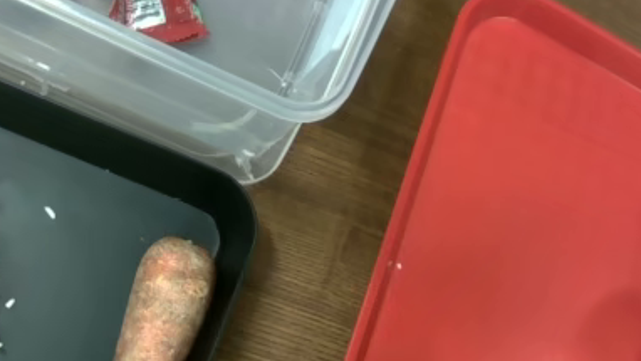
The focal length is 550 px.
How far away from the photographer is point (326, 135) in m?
0.30

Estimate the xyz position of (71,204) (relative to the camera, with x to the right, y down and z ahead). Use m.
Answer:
(-0.118, 0.011, 0.252)

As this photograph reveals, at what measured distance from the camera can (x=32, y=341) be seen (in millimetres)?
232

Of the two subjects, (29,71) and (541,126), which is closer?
(29,71)

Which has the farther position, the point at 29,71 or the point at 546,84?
the point at 546,84

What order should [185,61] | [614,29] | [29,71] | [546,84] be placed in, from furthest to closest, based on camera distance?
[614,29] > [546,84] > [29,71] > [185,61]

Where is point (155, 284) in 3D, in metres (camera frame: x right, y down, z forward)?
(-0.070, 0.044, 0.225)

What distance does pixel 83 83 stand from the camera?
0.26m

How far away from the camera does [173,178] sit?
25.2 centimetres

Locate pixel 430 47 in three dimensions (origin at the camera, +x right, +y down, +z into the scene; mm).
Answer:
(66, -80, 337)

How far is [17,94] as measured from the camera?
0.23 m

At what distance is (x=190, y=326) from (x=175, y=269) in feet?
0.08

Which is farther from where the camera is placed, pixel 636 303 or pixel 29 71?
pixel 636 303

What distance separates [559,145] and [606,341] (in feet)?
0.40

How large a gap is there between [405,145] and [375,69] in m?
0.05

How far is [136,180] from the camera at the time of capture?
26.2 cm

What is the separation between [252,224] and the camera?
0.24 meters

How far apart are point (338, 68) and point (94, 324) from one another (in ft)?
0.52

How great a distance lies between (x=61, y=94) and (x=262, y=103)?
5.08 inches

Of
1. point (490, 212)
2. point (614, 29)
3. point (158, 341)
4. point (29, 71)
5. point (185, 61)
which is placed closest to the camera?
point (185, 61)

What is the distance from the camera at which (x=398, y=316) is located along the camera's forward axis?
28.7 cm

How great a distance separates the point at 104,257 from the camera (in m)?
0.25

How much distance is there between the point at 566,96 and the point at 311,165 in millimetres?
180
